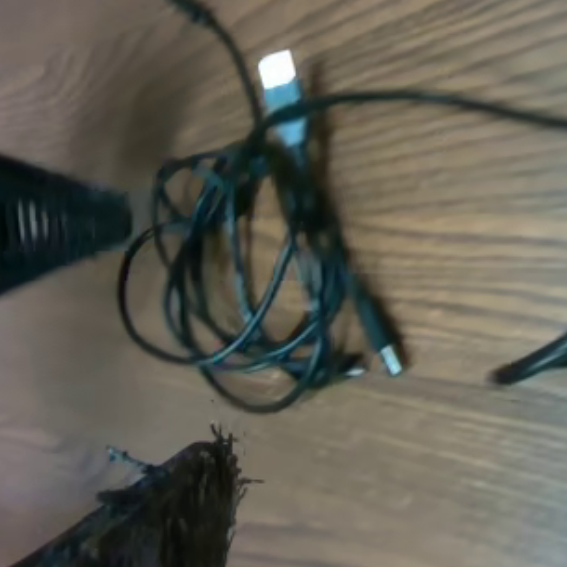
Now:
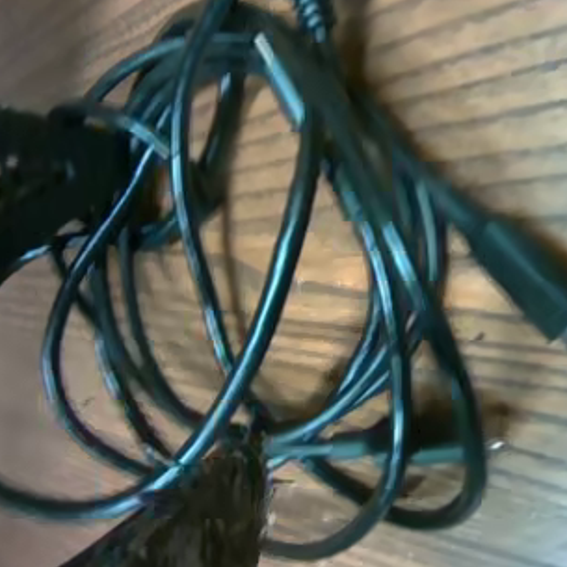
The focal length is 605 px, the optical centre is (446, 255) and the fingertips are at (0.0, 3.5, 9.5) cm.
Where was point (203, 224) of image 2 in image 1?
[238, 238]
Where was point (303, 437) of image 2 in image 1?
[280, 355]
